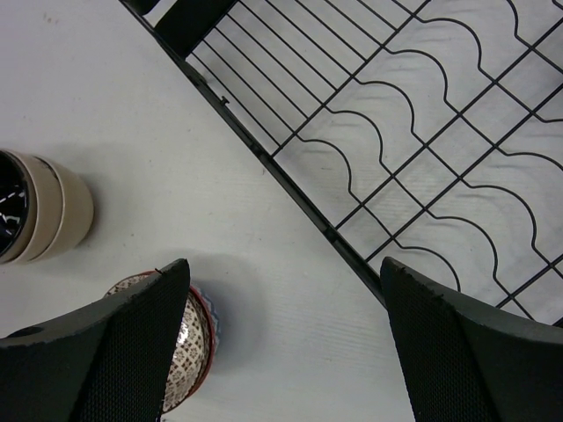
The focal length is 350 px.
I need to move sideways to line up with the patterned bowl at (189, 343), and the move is 79 mm to the left.
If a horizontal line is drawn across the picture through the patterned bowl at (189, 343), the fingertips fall above it.
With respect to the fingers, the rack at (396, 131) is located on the right.
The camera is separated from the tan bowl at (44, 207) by 325 mm.
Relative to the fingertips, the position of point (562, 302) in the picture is lower.
